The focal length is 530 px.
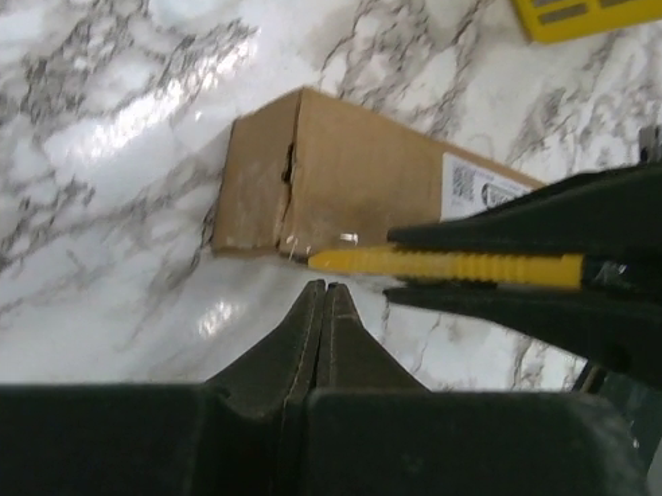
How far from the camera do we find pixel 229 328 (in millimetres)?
274

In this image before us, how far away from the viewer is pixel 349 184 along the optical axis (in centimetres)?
22.5

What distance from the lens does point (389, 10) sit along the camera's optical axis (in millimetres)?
341

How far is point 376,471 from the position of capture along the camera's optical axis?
31 mm

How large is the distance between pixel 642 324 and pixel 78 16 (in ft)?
0.820

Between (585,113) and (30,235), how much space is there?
0.462 meters

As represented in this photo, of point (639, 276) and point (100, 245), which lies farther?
point (100, 245)

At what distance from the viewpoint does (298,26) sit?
0.301 metres

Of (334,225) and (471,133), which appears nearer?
(334,225)

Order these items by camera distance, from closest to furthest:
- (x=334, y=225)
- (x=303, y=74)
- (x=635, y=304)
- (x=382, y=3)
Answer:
(x=635, y=304) → (x=334, y=225) → (x=303, y=74) → (x=382, y=3)

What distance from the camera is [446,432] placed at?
0.106ft

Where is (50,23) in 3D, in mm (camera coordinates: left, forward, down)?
(122, 229, -98)

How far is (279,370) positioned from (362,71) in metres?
0.276

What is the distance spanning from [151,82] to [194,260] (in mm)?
88

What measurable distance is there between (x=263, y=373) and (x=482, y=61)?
373 millimetres

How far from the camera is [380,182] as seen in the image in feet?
0.771

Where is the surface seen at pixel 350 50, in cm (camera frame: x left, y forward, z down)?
(-1.2, 32.2, -12.3)

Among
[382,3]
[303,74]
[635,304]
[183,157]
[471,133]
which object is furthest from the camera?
[471,133]

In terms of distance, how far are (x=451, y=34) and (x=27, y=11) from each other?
271 millimetres

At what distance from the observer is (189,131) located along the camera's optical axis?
0.263 m

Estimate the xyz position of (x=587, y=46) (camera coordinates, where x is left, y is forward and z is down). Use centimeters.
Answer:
(-24.5, 48.4, -19.3)

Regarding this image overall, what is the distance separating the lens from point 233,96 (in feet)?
0.909
